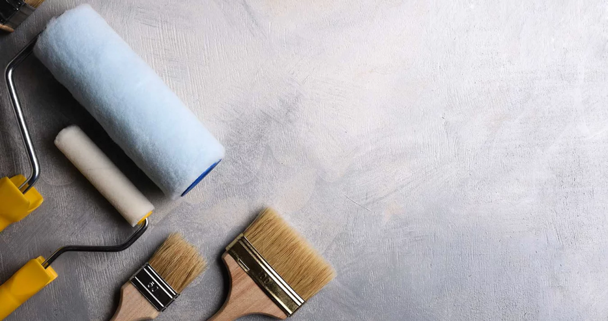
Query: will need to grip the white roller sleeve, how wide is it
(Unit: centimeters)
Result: about 3.1 cm
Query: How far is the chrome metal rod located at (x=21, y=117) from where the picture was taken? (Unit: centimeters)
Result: about 64.9 cm
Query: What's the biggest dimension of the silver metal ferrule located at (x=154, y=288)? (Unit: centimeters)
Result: about 5.0 cm
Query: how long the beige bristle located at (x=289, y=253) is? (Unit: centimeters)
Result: about 10.5 cm
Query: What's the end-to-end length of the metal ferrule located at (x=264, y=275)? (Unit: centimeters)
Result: about 10.2 cm
